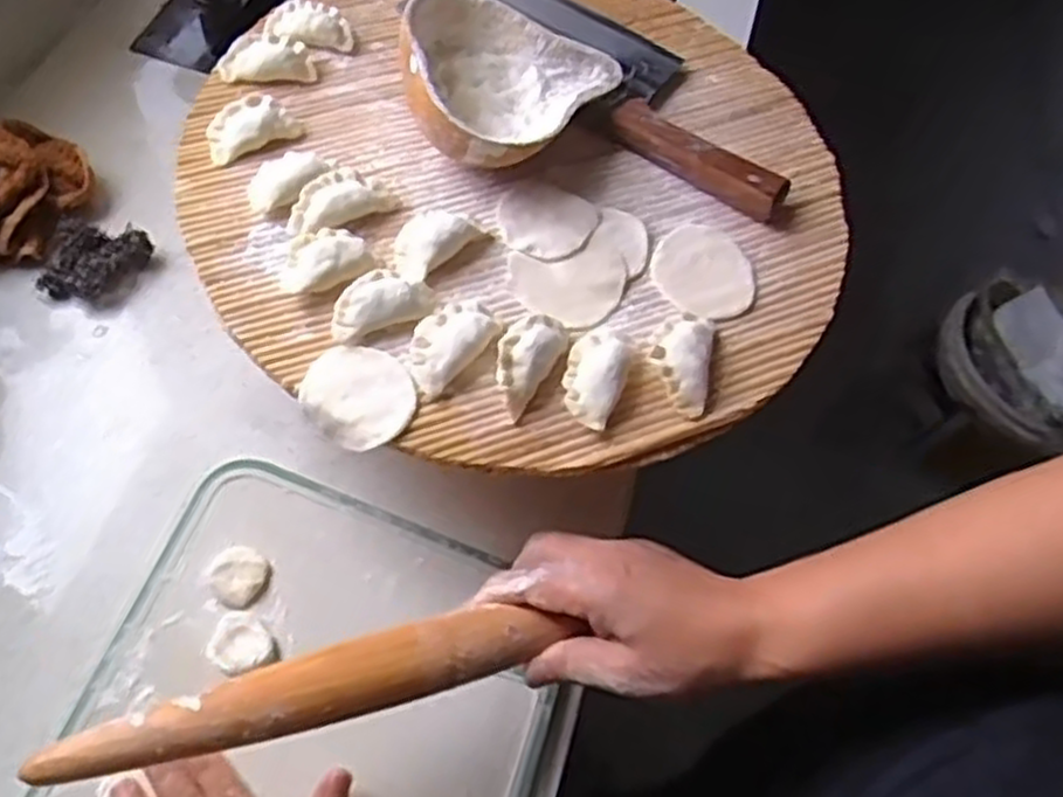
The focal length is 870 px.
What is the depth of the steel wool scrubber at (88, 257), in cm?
63.9
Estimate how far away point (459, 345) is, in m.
0.47
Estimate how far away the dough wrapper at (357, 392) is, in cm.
46.5
